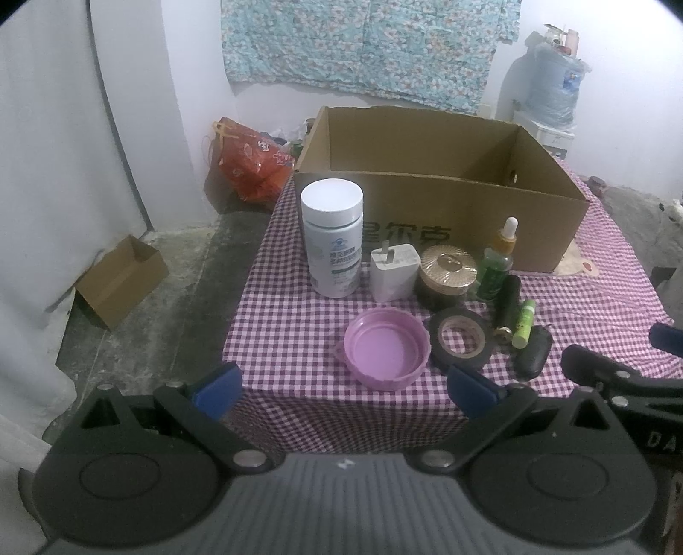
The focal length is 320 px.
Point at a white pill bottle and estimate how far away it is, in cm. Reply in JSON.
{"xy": [332, 239], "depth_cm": 27.0}
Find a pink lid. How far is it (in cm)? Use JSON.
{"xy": [386, 348], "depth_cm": 28.5}
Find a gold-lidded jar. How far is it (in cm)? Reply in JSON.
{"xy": [447, 273], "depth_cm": 29.4}
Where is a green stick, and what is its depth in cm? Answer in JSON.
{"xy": [523, 322], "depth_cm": 28.4}
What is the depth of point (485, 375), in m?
0.271
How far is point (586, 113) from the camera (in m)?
1.233
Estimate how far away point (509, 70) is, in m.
1.169
